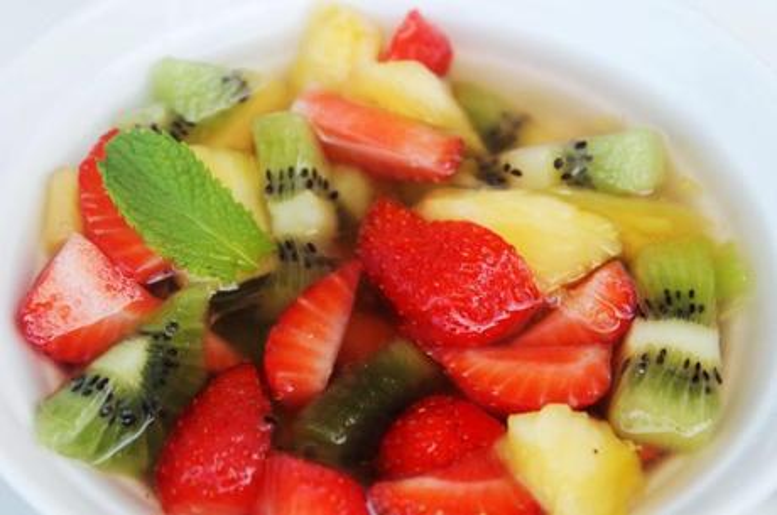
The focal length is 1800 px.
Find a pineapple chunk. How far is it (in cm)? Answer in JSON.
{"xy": [532, 228], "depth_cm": 32.1}
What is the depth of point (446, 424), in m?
0.30
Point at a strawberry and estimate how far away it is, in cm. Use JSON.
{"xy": [446, 277], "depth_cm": 30.7}
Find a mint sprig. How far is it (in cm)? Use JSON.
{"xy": [181, 206], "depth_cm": 31.6}
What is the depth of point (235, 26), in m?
0.36
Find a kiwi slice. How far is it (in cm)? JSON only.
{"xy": [130, 390], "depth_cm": 30.4}
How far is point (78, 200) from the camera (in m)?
0.33
